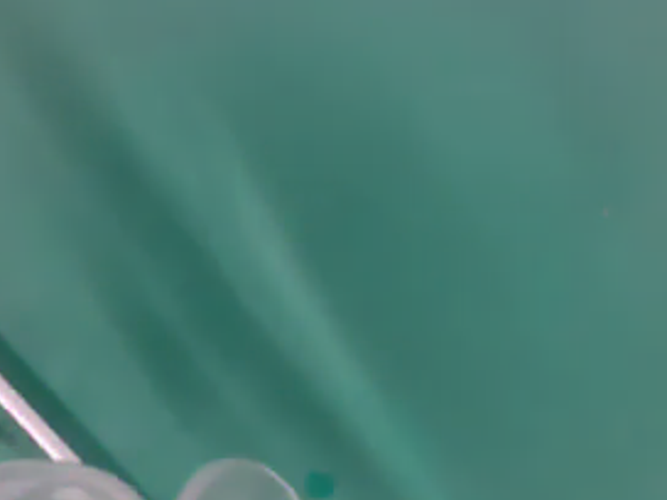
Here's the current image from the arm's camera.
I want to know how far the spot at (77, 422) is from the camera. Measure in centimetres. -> 45.0 cm.
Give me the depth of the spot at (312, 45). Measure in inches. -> 16.8 in.
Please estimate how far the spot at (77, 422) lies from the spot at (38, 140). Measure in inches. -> 4.6 in.
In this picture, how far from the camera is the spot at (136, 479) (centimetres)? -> 46.0 cm.
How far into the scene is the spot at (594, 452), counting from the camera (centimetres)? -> 48.6 cm.
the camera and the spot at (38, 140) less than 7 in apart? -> No.
